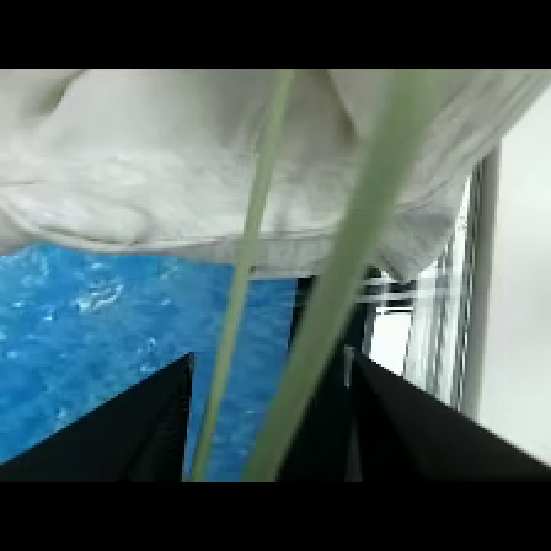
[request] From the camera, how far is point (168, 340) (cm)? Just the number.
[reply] 27.1
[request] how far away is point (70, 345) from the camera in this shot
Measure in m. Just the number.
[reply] 0.257
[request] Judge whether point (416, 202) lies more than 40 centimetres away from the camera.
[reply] no
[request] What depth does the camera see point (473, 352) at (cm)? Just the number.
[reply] 32.5
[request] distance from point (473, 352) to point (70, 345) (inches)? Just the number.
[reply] 8.3
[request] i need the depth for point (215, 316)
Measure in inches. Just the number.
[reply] 11.0
